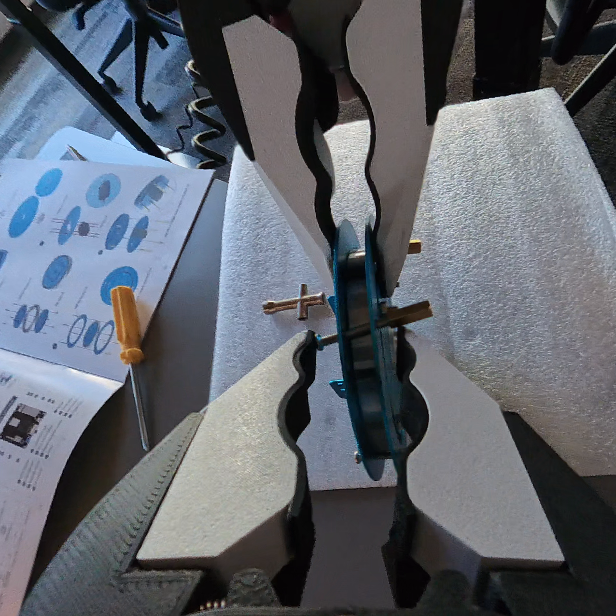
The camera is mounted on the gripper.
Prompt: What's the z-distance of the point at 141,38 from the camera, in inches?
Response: 73 in from the camera.

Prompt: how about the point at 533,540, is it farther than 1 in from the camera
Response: yes

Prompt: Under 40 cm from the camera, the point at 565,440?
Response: yes

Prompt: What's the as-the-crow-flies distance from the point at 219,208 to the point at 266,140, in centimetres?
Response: Estimated: 23 cm.

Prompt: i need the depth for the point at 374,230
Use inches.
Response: Around 6 in.

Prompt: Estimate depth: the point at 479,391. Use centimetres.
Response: The point at 479,391 sits about 9 cm away.

